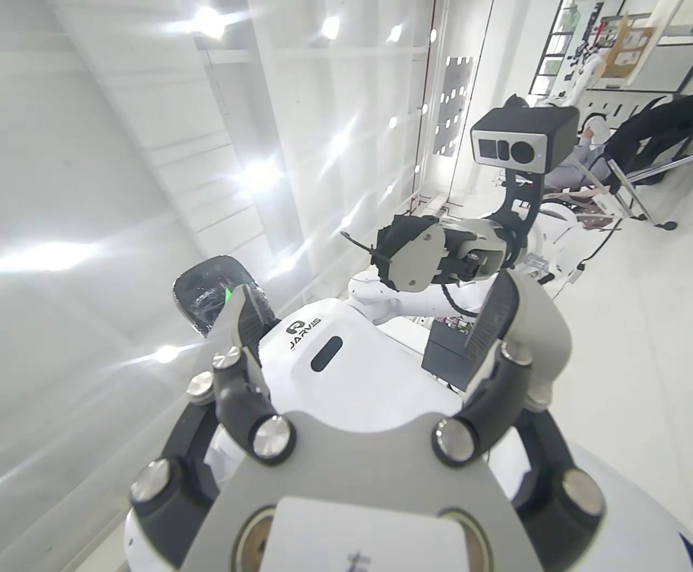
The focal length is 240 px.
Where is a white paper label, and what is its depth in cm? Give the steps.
Pixel: (311, 535)
Opposite edges: (269, 534), (463, 534)
Apparent size = 463 - 269 = 194 px
Real size: about 3.5 cm
Depth = focal length * real size / apparent size = 240 * 3.5 / 194 = 4.3 cm
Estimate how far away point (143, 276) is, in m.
3.781
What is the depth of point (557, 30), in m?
5.093
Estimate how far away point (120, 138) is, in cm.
324.3
